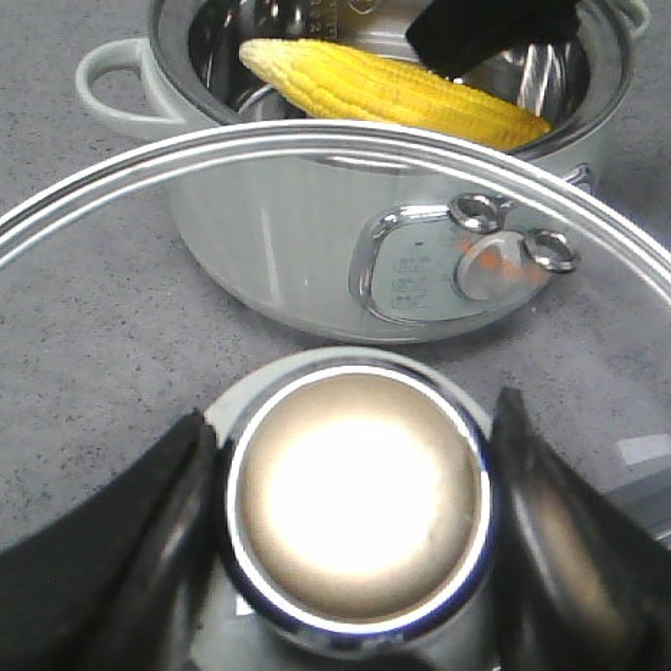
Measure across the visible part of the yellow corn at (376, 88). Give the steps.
Actual span ≈ 17.3 cm
Opposite edges: (246, 65), (543, 119)
Apparent span = √((543 − 246)² + (119 − 65)²) = 302 px
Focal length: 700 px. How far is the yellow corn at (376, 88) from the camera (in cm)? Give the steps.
Distance from the camera = focal length × actual span ÷ apparent span = 700 × 17.3 ÷ 302 = 40.1 cm
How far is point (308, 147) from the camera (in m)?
0.179
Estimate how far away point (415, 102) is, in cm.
38.2
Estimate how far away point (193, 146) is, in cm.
16.8
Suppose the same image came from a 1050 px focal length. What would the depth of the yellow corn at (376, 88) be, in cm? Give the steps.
Distance from the camera = focal length × actual span ÷ apparent span = 1050 × 17.3 ÷ 302 = 60.1 cm
